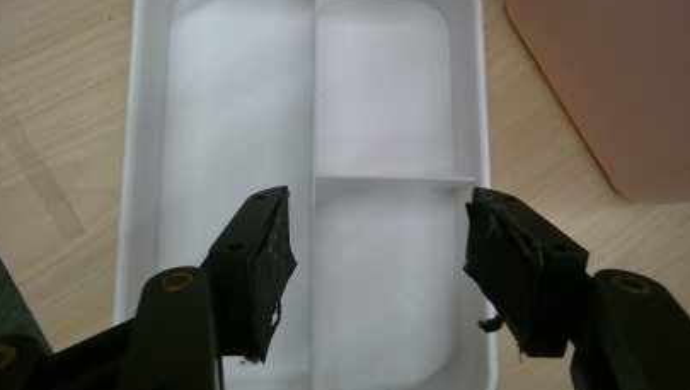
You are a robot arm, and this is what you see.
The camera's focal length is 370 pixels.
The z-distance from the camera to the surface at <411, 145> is 19.7 centimeters.
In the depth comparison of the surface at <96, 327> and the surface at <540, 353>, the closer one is the surface at <540, 353>.
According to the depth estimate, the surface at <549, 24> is 18.6 centimeters from the camera.
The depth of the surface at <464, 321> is 18.5 centimeters.
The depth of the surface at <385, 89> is 19.9 centimeters.
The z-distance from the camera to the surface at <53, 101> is 18.0 centimeters.
